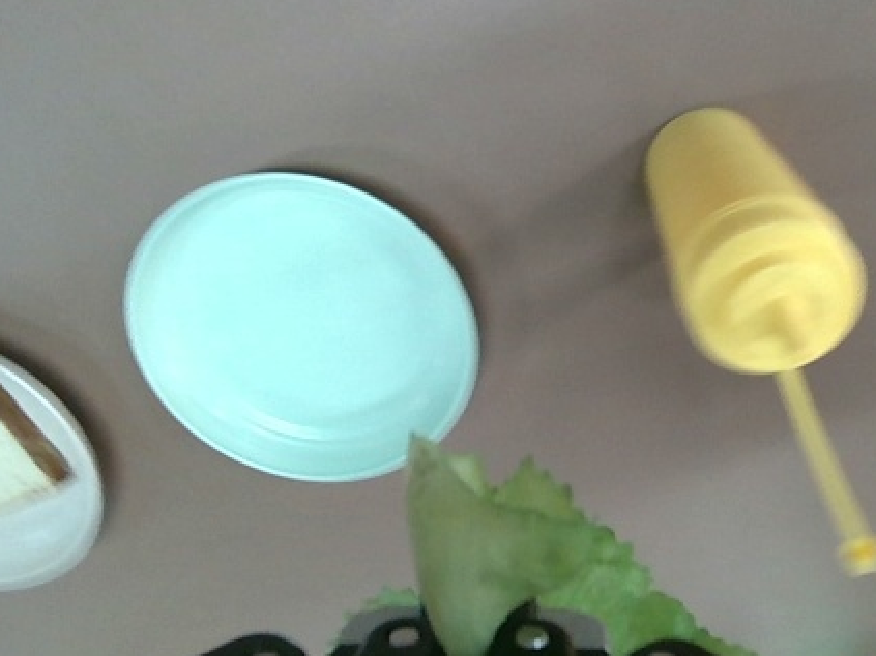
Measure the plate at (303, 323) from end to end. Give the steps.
Actual size: about 20.0 cm
Endpoints: (127, 325), (475, 325)
Size in pixels = 475 - 127 = 348 px
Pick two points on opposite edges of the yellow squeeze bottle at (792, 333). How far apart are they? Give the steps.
Actual size: about 5.3 cm
Endpoints: (738, 370), (864, 286)
Size in pixels = sqrt((864 - 738)^2 + (370 - 286)^2) = 151 px
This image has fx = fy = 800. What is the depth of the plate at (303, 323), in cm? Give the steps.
Distance = focal length * actual size / size in pixels = 800 * 20.0 / 348 = 46.0 cm
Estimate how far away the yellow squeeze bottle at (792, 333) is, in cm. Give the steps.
Distance = focal length * actual size / size in pixels = 800 * 5.3 / 151 = 28.1 cm
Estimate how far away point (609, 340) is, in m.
0.482
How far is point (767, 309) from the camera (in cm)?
28.1
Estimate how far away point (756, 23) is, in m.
0.402
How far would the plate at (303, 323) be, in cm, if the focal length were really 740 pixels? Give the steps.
Distance = focal length * actual size / size in pixels = 740 * 20.0 / 348 = 42.5 cm
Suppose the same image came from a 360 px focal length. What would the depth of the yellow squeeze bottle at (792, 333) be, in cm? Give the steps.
Distance = focal length * actual size / size in pixels = 360 * 5.3 / 151 = 12.6 cm
